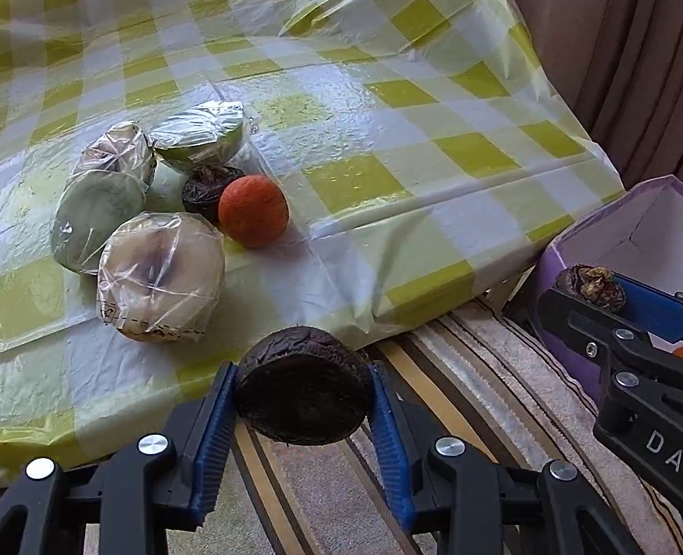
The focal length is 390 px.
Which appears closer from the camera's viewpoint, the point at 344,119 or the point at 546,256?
the point at 546,256

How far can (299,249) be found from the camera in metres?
0.211

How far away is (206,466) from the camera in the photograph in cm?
7.1

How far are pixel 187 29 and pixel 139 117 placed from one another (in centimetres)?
24.3

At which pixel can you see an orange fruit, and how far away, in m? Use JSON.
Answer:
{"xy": [252, 211], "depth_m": 0.188}

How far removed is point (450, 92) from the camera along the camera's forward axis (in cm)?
36.1

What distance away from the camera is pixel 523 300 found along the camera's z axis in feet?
0.866

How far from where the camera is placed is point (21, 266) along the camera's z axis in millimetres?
189

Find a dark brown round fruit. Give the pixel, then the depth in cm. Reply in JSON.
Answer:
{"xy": [300, 400], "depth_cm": 10.4}

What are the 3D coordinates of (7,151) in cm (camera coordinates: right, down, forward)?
(-34.7, -13.6, 27.5)

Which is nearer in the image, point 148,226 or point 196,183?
point 148,226

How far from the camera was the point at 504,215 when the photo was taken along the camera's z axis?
0.804ft

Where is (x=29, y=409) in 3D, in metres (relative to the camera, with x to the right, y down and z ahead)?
(-0.154, 0.067, 0.137)

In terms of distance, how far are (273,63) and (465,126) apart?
0.729 feet

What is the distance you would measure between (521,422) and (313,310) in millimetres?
118

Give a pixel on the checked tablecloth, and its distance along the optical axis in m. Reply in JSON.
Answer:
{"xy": [394, 144], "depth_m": 0.285}

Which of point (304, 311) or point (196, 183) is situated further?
point (196, 183)

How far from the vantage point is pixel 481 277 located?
0.719 ft

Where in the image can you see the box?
[657,226]

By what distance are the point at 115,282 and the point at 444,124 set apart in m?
0.287

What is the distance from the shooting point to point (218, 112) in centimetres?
23.5
